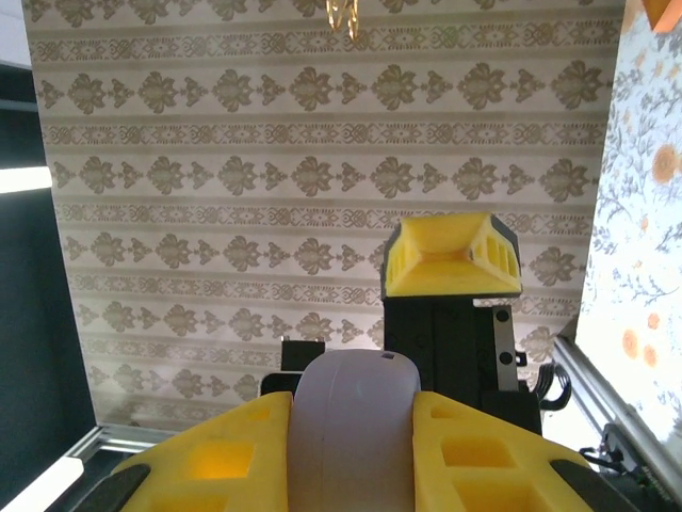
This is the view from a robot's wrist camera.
Find the distance between point (74, 362) and the camera. A rough figure will do. Answer: 97in from the camera.
How far is point (609, 233) from me, looking through this camera? A rough figure will do. Answer: Maybe 21in.
Determine whether point (619, 225) is positioned at a distance of less than 50in from the camera. Answer: Yep
Along the viewing direction, how far away is point (171, 195)? A rough figure will do. Answer: About 30in.
8in — is point (637, 484) closer than that to the camera? Answer: Nope
Estimate the distance between the camera and point (620, 409). A rough figure will do. Answer: 19in or so.
point (311, 115) further than 51in from cam Answer: Nope
